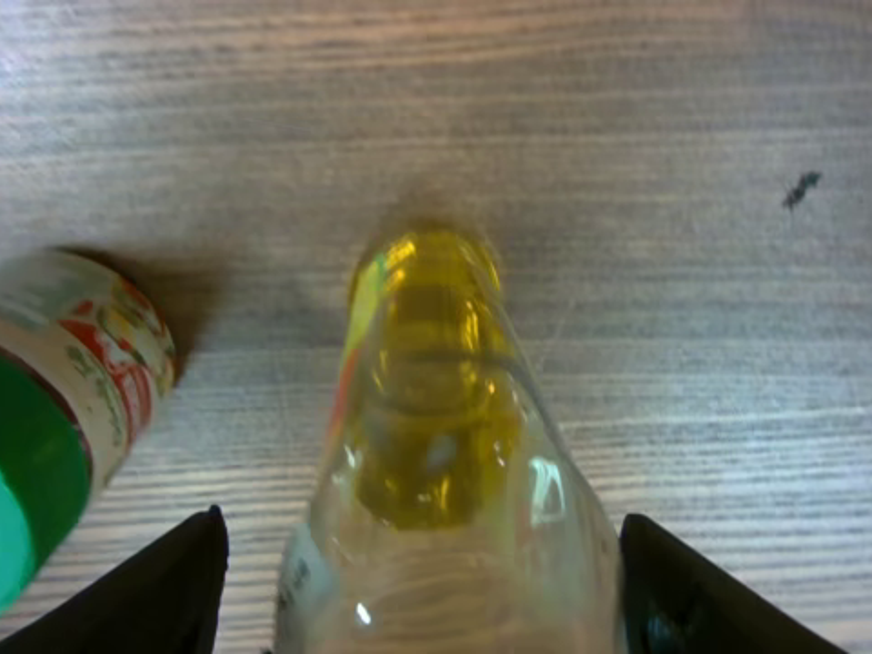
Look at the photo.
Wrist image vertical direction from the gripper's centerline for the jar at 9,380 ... up
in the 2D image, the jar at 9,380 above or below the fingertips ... above
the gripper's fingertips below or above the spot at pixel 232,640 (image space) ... above
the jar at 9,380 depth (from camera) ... 12.2 centimetres
